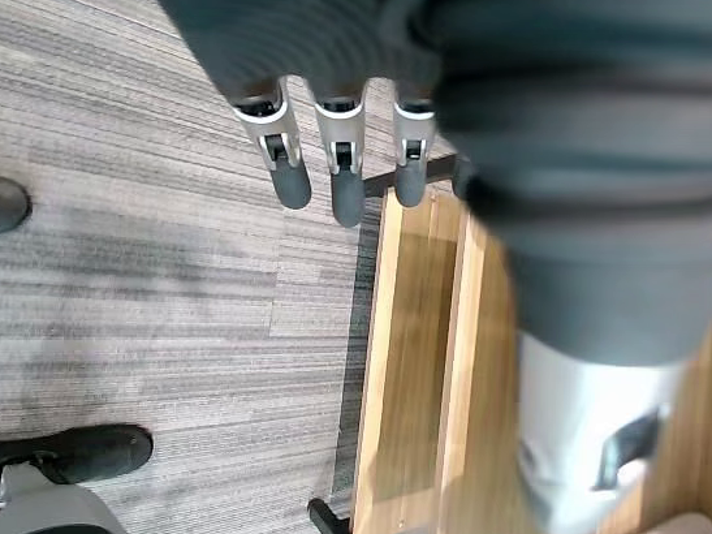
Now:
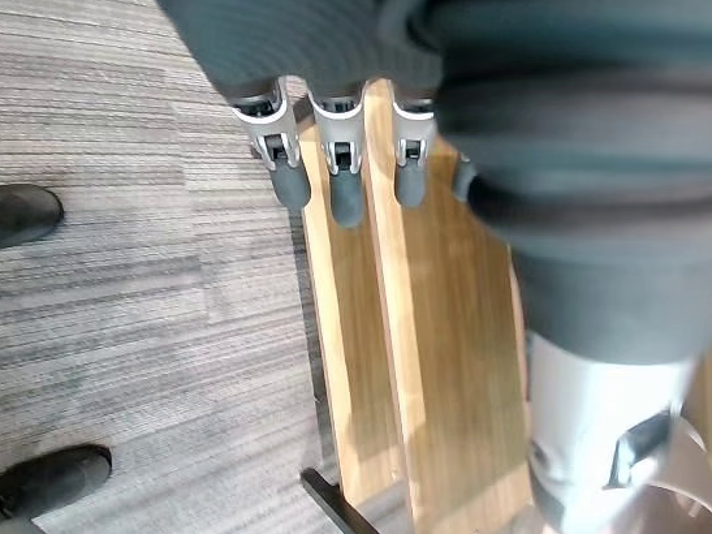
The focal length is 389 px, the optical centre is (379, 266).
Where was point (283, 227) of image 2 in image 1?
[350, 263]
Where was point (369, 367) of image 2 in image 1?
[403, 411]
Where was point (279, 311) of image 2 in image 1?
[328, 339]
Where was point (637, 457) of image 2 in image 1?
on the gripper
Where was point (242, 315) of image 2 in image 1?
[298, 335]
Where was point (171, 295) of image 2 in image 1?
[245, 303]
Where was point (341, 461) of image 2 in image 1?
[358, 497]
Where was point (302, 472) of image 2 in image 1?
[311, 501]
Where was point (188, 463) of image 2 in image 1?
[215, 465]
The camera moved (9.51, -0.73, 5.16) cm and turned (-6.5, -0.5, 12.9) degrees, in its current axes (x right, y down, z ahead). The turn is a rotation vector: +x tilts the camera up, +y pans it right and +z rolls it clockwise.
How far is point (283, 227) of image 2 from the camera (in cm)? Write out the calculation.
Match in image 1: (350, 263)
Lens distortion: small
With the camera's turn undone = (350, 263) rotated by (6.5, 0.5, -12.9) degrees = (348, 225)
Disparity in x = 348 - 283 = 65 px
Pixels from centre = 348 - 379 = -31 px
Depth = (focal length * move right - pixels from centre * move ahead) / disparity = (389 * 9.51 - (-31) * 5.16) / 65 = (3699.39 - (-159.96)) / 65 = 3859.35 / 65 = 59.4 cm
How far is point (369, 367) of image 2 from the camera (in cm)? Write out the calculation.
Match in image 1: (403, 411)
Lens distortion: small
With the camera's turn undone = (403, 411) rotated by (6.5, 0.5, -12.9) degrees = (431, 354)
Disparity in x = 431 - 369 = 62 px
Pixels from centre = 431 - 379 = 52 px
Depth = (focal length * move right - pixels from centre * move ahead) / disparity = (389 * 9.51 - 52 * 5.16) / 62 = (3699.39 - 268.32) / 62 = 3431.07 / 62 = 55.3 cm
